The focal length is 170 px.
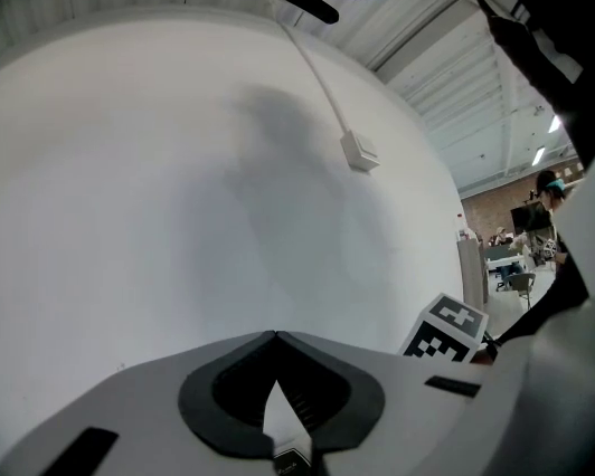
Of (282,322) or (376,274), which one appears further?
(376,274)

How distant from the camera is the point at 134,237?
155 millimetres

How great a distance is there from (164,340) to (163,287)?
0.219ft

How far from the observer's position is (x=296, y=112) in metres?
0.35

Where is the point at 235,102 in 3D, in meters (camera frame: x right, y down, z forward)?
(-0.117, -0.278, 0.276)

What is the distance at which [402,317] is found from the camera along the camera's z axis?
376mm

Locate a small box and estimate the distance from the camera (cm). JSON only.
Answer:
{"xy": [360, 154], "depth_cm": 36.0}

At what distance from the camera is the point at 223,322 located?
7.40 inches

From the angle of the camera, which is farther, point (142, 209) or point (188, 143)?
point (188, 143)

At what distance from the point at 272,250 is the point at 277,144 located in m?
0.20

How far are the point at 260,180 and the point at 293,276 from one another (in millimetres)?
162

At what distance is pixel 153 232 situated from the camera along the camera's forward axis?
6.65 inches

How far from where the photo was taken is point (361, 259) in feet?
1.10

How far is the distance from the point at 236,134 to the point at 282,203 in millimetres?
150

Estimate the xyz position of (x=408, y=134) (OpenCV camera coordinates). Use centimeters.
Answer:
(63.1, -57.9, 79.6)

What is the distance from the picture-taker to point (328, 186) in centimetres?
33.5

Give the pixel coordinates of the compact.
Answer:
[290,468]

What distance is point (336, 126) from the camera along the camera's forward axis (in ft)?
1.36

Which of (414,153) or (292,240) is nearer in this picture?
(292,240)
